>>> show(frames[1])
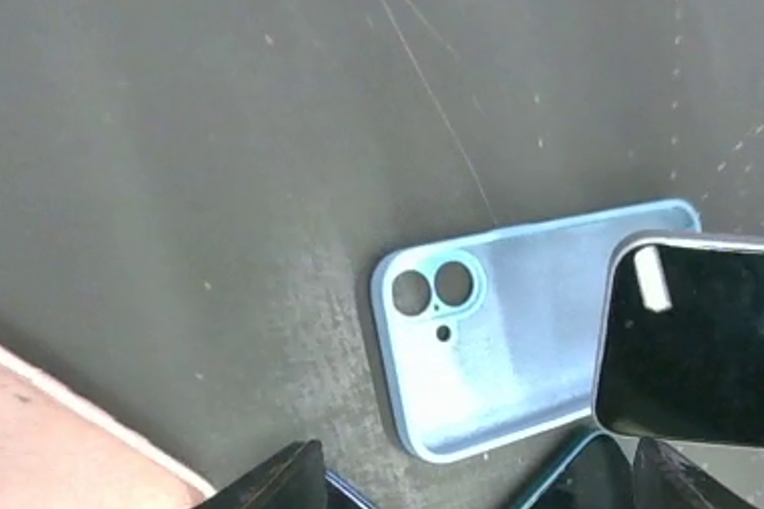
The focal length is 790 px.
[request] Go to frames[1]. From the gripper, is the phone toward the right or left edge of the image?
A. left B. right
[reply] B
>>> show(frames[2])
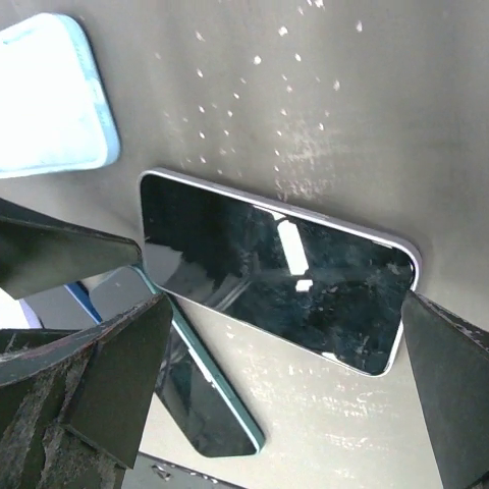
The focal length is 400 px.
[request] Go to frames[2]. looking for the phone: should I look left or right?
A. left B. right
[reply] B
